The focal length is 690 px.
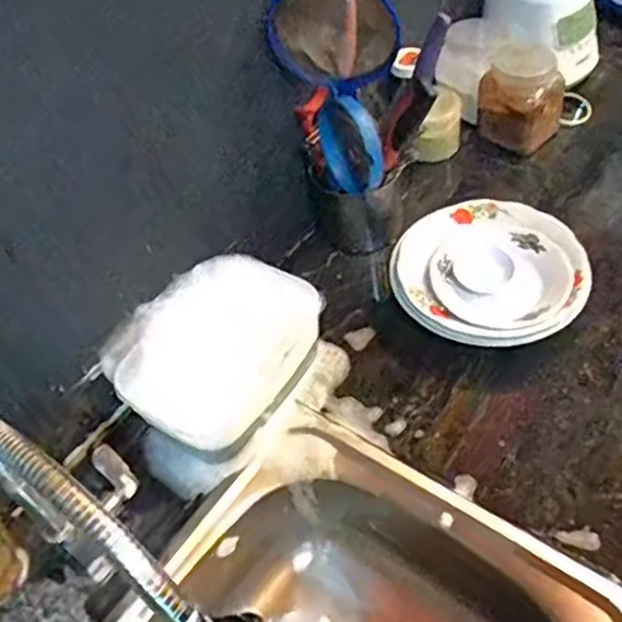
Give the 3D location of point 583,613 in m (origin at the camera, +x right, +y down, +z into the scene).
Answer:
(0.227, 0.250, 0.580)

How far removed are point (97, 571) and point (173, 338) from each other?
8.37 inches

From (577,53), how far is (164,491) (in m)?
0.83

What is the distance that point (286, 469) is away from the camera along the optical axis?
70.2cm

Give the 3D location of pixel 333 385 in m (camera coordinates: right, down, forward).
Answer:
(0.026, 0.079, 0.757)

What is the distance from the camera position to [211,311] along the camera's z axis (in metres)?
0.71

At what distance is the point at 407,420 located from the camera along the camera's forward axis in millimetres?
714

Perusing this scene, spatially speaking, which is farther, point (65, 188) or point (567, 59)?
point (567, 59)

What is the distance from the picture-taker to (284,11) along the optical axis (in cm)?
68.6

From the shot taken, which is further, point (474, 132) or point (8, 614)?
point (474, 132)

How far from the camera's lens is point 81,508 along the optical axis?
365mm

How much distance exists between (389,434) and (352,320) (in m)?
0.15

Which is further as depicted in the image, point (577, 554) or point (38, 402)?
point (38, 402)

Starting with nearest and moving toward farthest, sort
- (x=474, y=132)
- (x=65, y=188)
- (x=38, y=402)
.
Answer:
(x=65, y=188) < (x=38, y=402) < (x=474, y=132)

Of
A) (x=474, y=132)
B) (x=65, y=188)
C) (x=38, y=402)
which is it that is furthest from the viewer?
(x=474, y=132)

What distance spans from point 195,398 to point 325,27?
403 millimetres

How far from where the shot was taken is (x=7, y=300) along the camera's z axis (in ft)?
1.97

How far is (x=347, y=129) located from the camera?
2.465 ft

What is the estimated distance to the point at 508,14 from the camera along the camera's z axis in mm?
962

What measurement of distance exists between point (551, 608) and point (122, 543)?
40.0 cm

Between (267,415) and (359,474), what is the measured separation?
108 mm

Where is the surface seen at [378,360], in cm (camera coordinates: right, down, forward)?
(7.6, 5.4, 76.9)

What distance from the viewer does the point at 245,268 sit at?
0.73m
